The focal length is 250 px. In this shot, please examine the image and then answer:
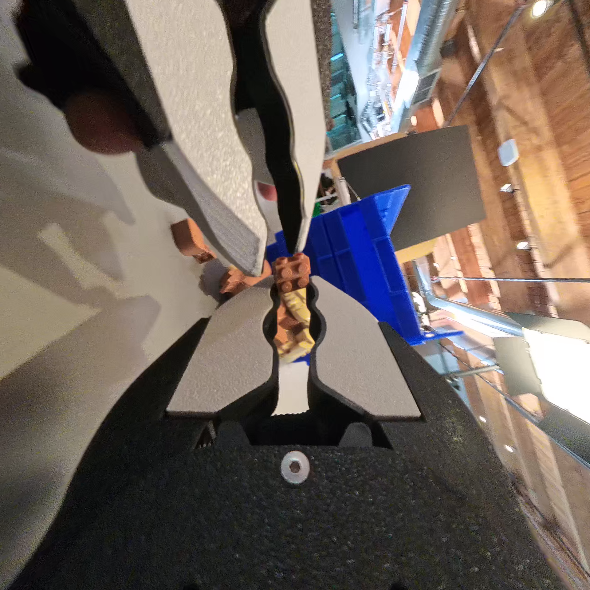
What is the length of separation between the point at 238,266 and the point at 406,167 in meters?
0.745

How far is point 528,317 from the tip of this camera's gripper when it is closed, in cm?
71.5

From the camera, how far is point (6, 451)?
80 millimetres

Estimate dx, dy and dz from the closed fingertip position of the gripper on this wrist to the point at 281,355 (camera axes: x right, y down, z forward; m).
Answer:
(-0.012, 0.063, 0.078)

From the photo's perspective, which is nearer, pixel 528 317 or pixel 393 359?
pixel 393 359

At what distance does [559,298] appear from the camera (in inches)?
112.43

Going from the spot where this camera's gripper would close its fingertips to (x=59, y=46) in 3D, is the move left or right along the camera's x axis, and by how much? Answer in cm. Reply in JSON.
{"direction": "left", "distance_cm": 6.1}

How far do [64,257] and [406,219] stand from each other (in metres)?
0.730

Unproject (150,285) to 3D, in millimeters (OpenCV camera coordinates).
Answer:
(-91, -6, 156)

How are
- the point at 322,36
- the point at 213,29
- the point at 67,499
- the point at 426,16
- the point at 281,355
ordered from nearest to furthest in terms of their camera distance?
the point at 67,499
the point at 213,29
the point at 322,36
the point at 281,355
the point at 426,16

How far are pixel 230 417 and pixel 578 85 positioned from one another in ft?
13.421

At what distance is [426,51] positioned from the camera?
128.07 inches

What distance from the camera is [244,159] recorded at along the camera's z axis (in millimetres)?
82

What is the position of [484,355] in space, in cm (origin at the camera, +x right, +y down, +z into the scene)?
(307.9, 98.3, 402.9)

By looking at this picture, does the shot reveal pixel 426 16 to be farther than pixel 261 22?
Yes

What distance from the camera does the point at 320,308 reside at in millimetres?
102

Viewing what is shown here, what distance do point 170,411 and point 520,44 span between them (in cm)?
461.4

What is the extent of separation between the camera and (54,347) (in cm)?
10.0

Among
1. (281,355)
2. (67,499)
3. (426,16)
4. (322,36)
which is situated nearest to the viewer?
(67,499)

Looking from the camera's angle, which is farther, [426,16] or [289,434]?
[426,16]

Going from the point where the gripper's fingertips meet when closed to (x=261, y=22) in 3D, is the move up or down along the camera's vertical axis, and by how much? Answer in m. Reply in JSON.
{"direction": "up", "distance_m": 0.078}

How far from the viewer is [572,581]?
406.5cm

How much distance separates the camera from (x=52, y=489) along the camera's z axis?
0.087m

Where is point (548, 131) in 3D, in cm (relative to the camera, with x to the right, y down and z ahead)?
(280.2, -180.5, 274.1)

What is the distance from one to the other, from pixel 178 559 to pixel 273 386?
39mm

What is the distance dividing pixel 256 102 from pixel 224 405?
0.107m

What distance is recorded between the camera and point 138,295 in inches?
5.71
